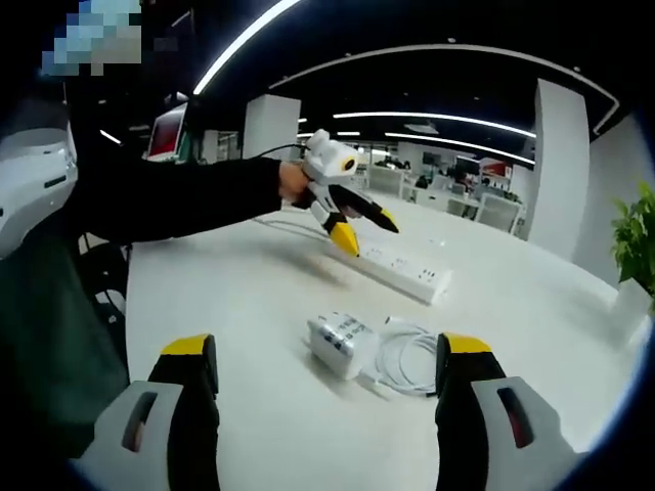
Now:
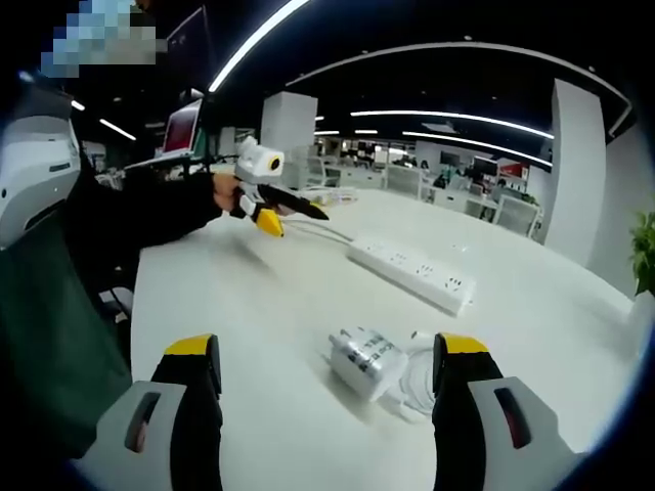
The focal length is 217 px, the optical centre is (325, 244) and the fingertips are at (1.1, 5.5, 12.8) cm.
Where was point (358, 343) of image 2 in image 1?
[333, 325]
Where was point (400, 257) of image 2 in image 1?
[375, 251]
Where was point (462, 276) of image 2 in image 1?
[437, 268]
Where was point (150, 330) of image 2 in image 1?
[145, 330]
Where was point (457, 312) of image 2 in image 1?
[431, 301]
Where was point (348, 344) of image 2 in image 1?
[324, 326]
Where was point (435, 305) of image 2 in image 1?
[408, 294]
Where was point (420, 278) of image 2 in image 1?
[393, 270]
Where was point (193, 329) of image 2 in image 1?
[187, 328]
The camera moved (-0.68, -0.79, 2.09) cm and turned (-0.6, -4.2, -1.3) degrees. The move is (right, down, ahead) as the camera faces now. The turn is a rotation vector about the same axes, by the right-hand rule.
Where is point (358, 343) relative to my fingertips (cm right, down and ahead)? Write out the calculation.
Same point in image 1: (333, 325)
Lens distortion: too large to triangulate
Depth by eye ~ 13.6 cm
Right of the camera ~ 2.3 cm
Down from the camera ~ 6.8 cm
Offset = (right, down, depth) - fingertips = (2.3, 6.8, 13.6) - (1.1, 5.5, 12.8) = (1.2, 1.3, 0.8) cm
Between the fingers? maybe
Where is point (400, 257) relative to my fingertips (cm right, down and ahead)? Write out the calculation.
Same point in image 1: (375, 251)
Lens distortion: small
With the camera's turn undone = (375, 251) rotated by (0.6, 4.2, 1.3) degrees = (392, 250)
Disparity in x = 392 - 400 = -8 px, too small to triangulate
Depth by eye ~ 29.9 cm
Right of the camera ~ 10.9 cm
Down from the camera ~ 1.9 cm
Offset = (right, down, depth) - fingertips = (10.9, 1.9, 29.9) - (1.1, 5.5, 12.8) = (9.8, -3.6, 17.1) cm
Between the fingers? no
